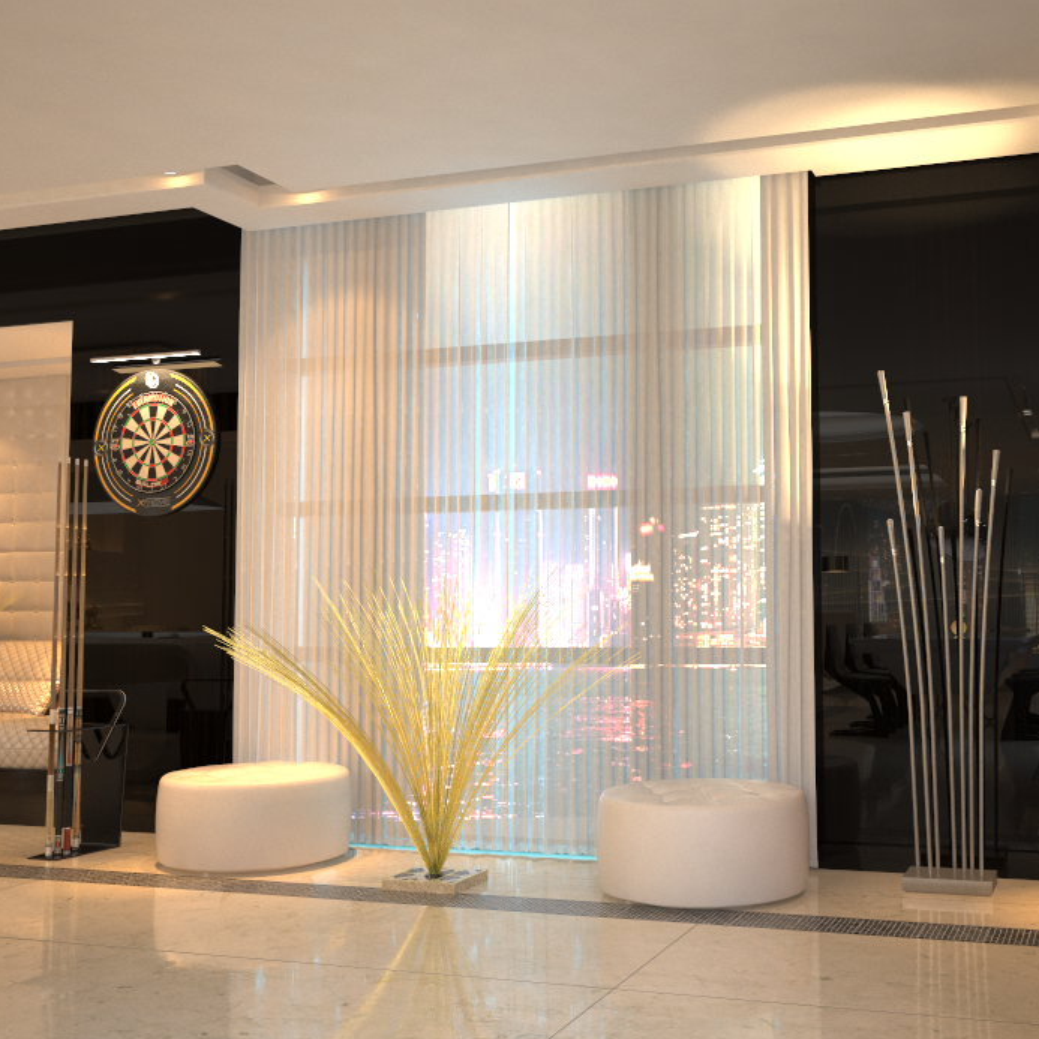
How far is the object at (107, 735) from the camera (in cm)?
552.3
